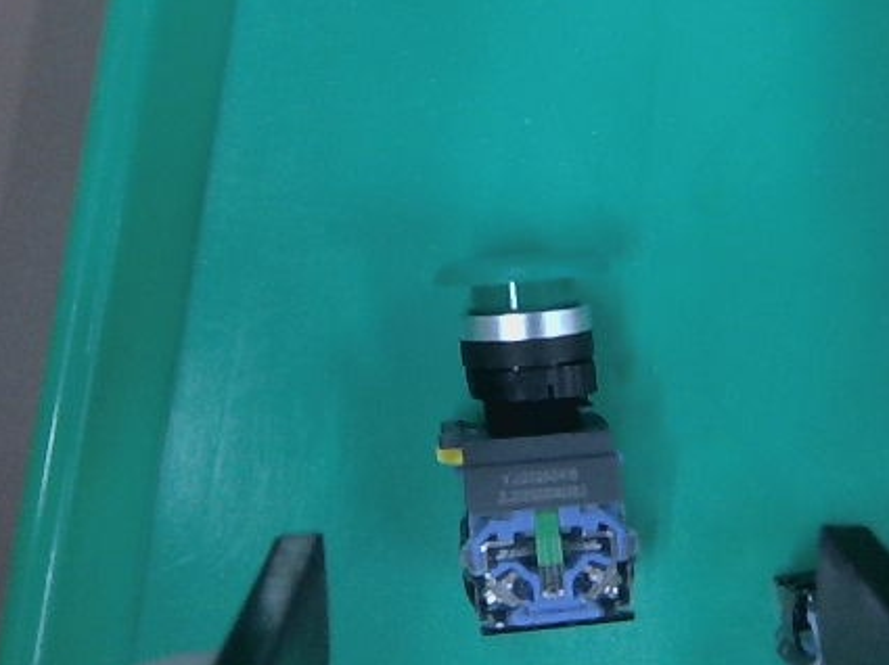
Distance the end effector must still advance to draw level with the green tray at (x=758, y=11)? 9 cm more.
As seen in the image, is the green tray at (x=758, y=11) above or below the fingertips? The green tray at (x=758, y=11) appears above the fingertips in the image.
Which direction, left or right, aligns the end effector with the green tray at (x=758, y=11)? Pretty sure it's right.
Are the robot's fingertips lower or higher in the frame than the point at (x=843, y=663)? In the frame, the robot's fingertips appear higher than the point at (x=843, y=663).
